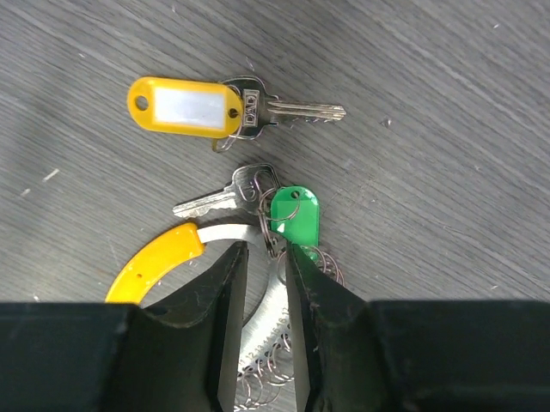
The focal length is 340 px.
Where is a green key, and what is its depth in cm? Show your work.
Pixel: (301, 229)
Endpoints: (271, 216), (319, 216)
Size in pixels = 319 - 271 = 48 px
True size ≈ 2.2 cm
Depth = focal length · true size / size in pixels = 340 · 2.2 / 48 = 15.6 cm
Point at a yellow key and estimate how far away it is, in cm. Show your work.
Pixel: (203, 109)
Endpoints: (127, 99), (242, 114)
Size in pixels = √((242 - 127)² + (114 - 99)²) = 116 px
True size ≈ 4.9 cm
Depth = focal length · true size / size in pixels = 340 · 4.9 / 116 = 14.4 cm
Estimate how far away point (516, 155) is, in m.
0.143
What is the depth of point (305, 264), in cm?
11.2
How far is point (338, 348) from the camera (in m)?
0.049
